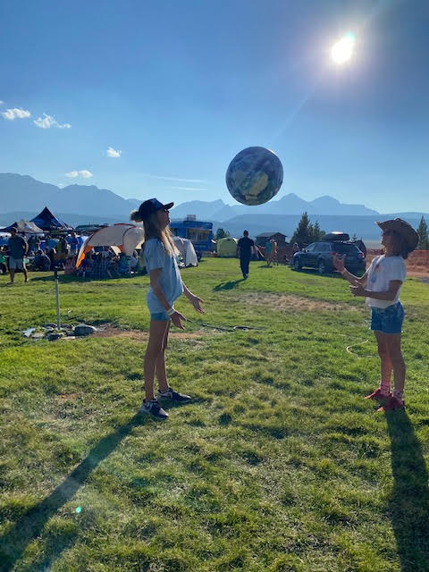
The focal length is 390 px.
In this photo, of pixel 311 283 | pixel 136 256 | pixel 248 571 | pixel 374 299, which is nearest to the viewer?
pixel 248 571

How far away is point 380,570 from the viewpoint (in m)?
2.16

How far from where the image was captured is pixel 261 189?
7.58 meters

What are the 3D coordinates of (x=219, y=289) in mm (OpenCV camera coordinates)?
(173, 110, 13805)

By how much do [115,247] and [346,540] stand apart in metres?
18.2

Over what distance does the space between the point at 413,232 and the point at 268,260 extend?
2193cm

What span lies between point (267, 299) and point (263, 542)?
9583mm

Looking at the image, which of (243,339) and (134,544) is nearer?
(134,544)

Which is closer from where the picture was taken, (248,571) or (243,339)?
(248,571)

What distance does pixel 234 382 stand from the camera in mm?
4867

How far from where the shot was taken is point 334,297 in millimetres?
12375

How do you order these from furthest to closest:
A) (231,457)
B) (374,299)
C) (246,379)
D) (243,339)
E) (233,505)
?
(243,339) → (246,379) → (374,299) → (231,457) → (233,505)

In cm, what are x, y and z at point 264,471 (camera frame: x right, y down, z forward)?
(39, 145, 306)

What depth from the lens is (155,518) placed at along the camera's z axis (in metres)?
2.51

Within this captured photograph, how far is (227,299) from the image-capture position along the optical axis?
11.6 meters

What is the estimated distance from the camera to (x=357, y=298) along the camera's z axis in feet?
39.8

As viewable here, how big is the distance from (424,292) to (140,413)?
1377cm

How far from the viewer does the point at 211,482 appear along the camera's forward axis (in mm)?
2898

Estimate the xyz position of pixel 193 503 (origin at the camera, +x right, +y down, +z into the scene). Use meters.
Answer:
(-0.14, 1.48, 2.67)

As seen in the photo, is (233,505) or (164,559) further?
(233,505)

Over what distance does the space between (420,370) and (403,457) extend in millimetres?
2714

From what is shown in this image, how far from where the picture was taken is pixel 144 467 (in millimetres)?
3064

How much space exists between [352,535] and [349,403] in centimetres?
201
